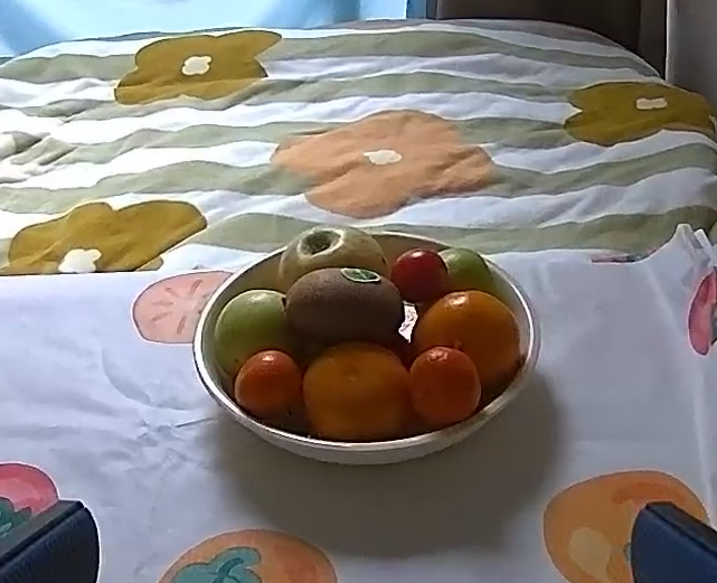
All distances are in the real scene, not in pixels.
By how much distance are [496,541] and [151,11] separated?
1.64 m

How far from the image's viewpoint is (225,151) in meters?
1.14

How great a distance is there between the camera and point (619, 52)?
145.6 cm

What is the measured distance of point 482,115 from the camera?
3.953 ft

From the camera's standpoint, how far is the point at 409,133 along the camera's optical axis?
116.3 cm

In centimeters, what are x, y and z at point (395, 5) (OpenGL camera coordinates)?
(8.3, 64.4, -180.3)

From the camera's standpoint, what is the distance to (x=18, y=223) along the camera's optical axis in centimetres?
105.3

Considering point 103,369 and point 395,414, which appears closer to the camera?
point 395,414

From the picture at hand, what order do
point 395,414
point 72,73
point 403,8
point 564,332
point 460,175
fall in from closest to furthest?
1. point 395,414
2. point 564,332
3. point 460,175
4. point 72,73
5. point 403,8

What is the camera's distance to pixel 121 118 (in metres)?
1.28

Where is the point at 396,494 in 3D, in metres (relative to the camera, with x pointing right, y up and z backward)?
(0.020, -0.106, -0.431)

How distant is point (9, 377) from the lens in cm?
51.7

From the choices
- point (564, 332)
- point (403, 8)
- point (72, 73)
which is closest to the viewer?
point (564, 332)

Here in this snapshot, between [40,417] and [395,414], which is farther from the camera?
[40,417]

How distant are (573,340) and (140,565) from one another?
0.978 ft

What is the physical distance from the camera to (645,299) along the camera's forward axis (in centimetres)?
55.1

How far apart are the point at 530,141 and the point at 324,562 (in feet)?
2.83

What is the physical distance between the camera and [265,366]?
440 millimetres

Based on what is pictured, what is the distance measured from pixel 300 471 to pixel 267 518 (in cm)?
3.6

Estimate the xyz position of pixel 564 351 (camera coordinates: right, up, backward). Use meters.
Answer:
(0.130, -0.038, -0.515)

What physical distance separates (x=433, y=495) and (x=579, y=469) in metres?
0.08

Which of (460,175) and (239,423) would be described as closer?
(239,423)

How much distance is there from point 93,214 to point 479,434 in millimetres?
727
